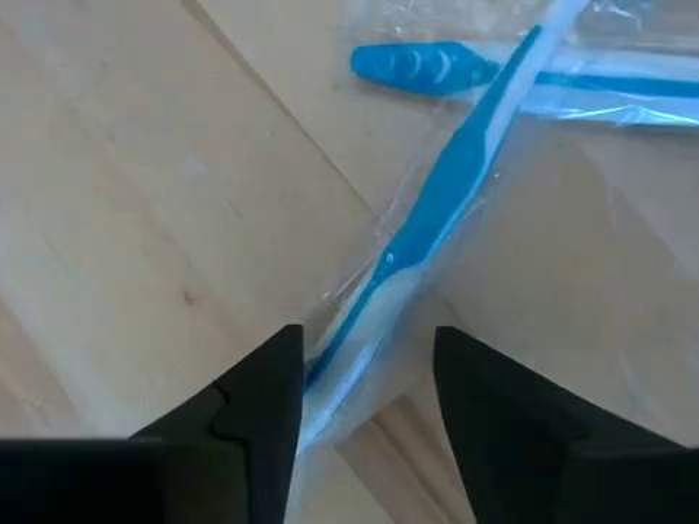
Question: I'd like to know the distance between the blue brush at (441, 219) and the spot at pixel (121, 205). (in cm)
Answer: 8.0

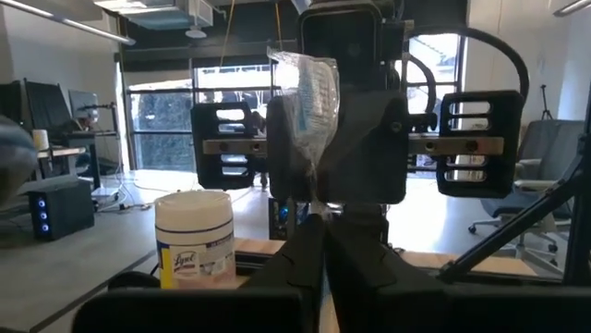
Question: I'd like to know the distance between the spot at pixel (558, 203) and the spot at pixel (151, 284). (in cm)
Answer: 70.1

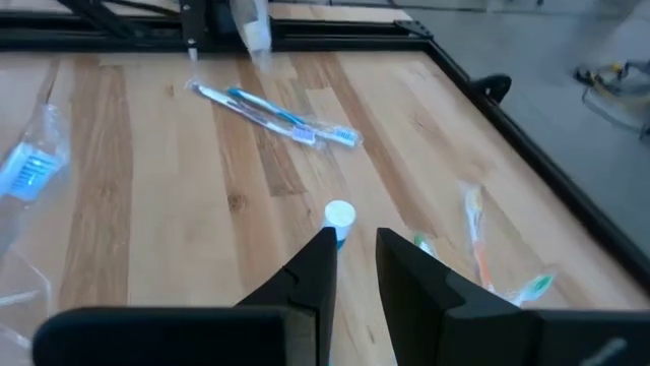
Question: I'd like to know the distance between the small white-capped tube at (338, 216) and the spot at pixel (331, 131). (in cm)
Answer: 20.9

